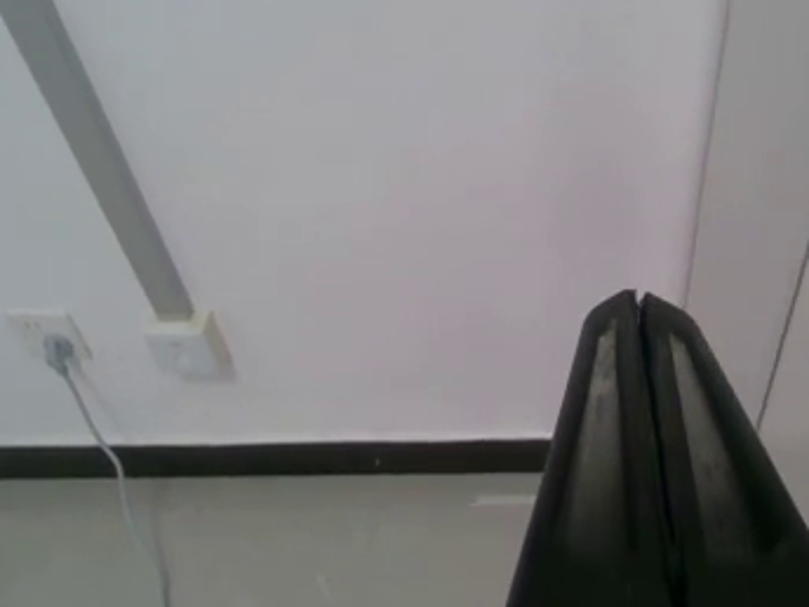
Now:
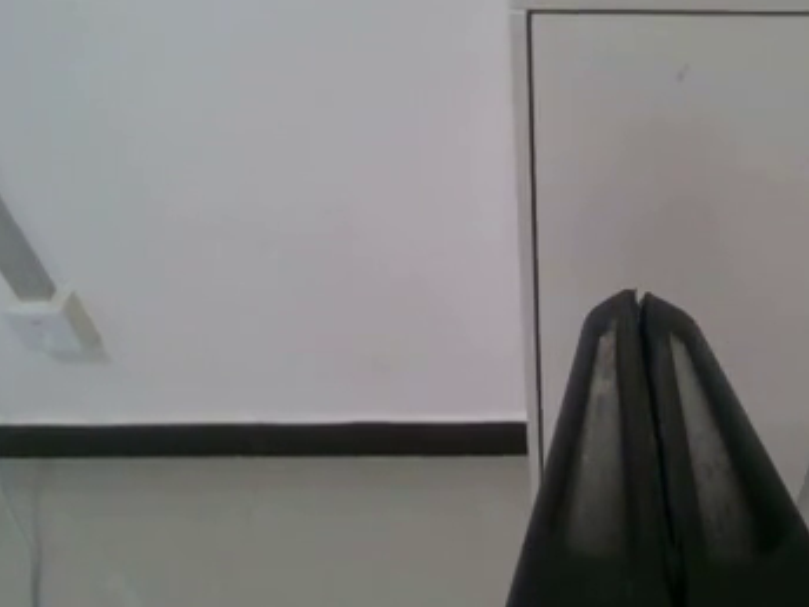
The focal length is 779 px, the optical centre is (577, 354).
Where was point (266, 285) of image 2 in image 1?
[412, 303]
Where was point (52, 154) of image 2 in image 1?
[214, 174]
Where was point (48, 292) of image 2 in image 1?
[186, 313]
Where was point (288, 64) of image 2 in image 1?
[467, 80]
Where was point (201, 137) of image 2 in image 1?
[367, 155]
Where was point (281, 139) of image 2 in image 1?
[449, 156]
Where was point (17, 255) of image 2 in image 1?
[166, 276]
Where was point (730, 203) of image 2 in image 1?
out of view
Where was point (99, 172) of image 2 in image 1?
[259, 192]
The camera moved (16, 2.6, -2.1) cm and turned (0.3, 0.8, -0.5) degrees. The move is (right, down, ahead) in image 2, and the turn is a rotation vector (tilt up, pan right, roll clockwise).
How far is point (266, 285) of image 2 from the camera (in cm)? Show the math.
Same point in image 1: (412, 303)
Lens distortion: small
Corrected for the turn = (412, 303) rotated by (-0.3, -0.8, 0.5) degrees = (401, 305)
Disparity in x = 401 - 266 = 135 px
Pixels from centre = 401 - 577 = -176 px
Depth = (focal length * move right - pixels from centre * move ahead) / disparity = (779 * 16 - (-176) * (-2.1)) / 135 = (12464 - 369.6) / 135 = 12094.4 / 135 = 89.6 cm
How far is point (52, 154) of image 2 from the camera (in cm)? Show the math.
Same point in image 1: (214, 174)
Lens distortion: small
Corrected for the turn = (214, 174) rotated by (-0.3, -0.8, 0.5) degrees = (203, 174)
Disparity in x = 203 - 52 = 151 px
Pixels from centre = 203 - 577 = -374 px
Depth = (focal length * move right - pixels from centre * move ahead) / disparity = (779 * 16 - (-374) * (-2.1)) / 151 = (12464 - 785.4) / 151 = 11678.6 / 151 = 77.3 cm
